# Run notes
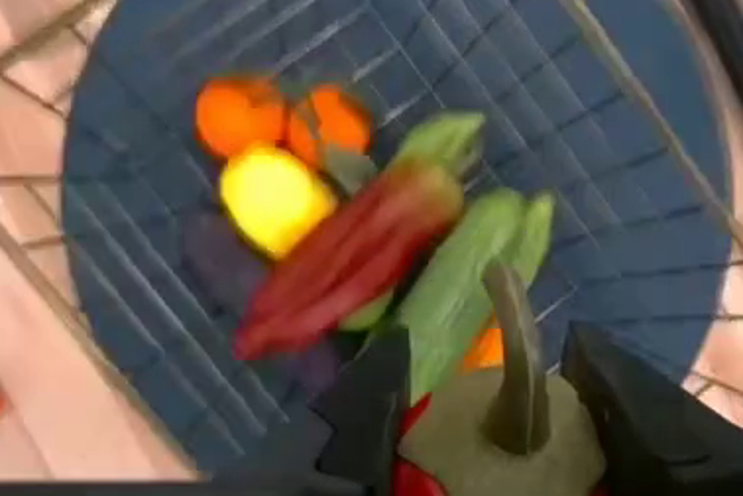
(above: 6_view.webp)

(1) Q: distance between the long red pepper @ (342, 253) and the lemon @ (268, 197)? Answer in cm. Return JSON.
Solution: {"estimate_cm": 4.5}
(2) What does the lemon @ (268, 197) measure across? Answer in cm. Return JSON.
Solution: {"estimate_cm": 4.9}
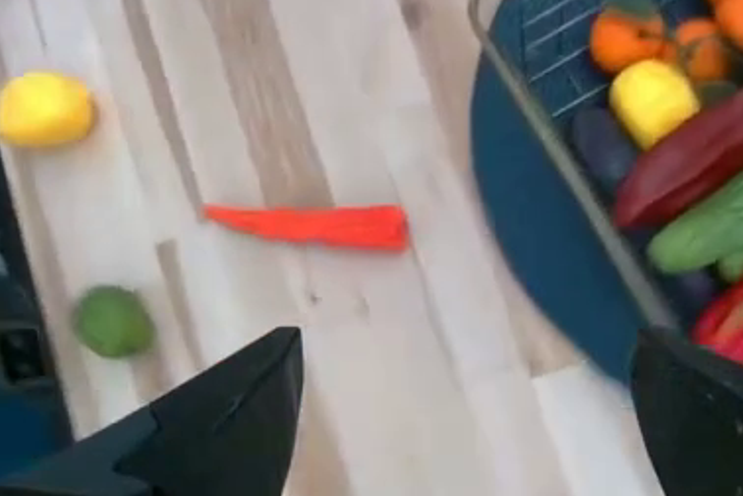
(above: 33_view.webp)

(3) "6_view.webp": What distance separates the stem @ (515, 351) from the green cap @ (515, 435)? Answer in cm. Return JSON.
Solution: {"estimate_cm": 1.1}
